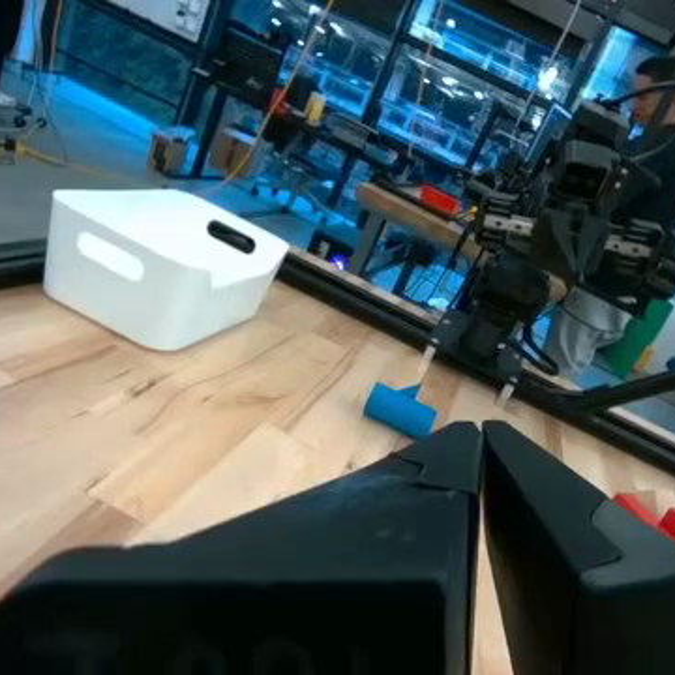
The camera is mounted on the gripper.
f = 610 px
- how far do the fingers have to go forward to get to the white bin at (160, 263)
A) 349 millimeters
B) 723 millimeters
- A) 349 millimeters
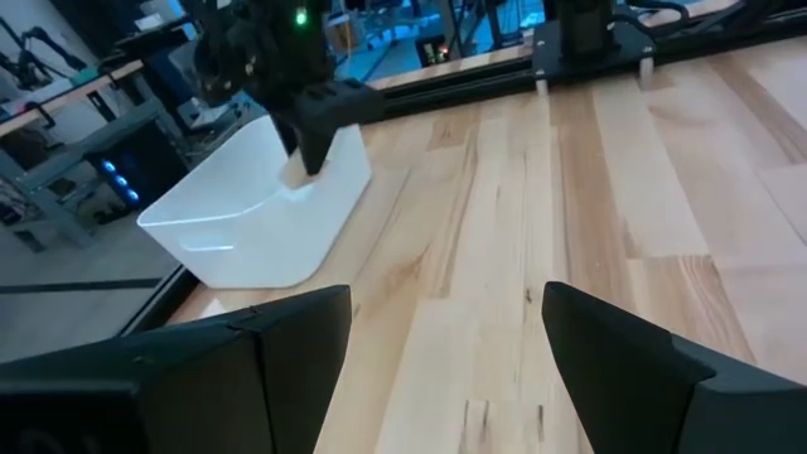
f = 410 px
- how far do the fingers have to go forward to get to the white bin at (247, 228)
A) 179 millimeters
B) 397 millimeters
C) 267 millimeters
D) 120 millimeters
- A) 179 millimeters
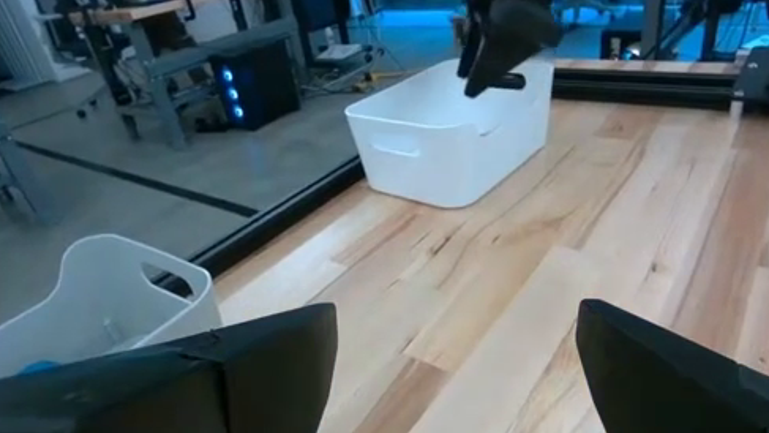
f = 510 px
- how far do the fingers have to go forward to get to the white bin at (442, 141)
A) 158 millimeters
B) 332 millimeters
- B) 332 millimeters
